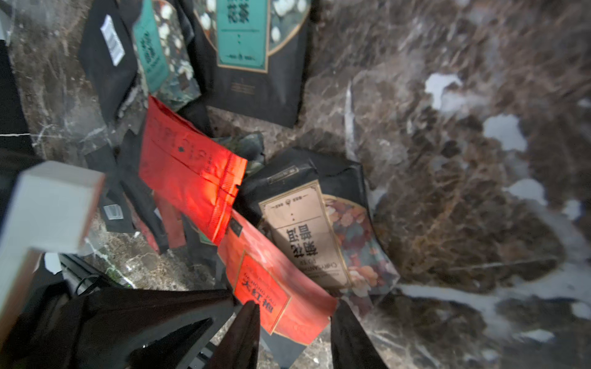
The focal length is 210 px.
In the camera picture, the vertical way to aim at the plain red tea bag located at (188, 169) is up.
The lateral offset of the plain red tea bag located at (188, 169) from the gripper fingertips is 6.2 cm to the left.
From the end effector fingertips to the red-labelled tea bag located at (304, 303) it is 1.0 cm.
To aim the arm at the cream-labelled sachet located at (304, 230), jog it 0.5 cm to the right and 2.5 cm up.
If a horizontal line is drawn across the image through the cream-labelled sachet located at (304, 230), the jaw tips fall below it.
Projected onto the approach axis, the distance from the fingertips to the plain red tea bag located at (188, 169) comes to 4.9 cm.
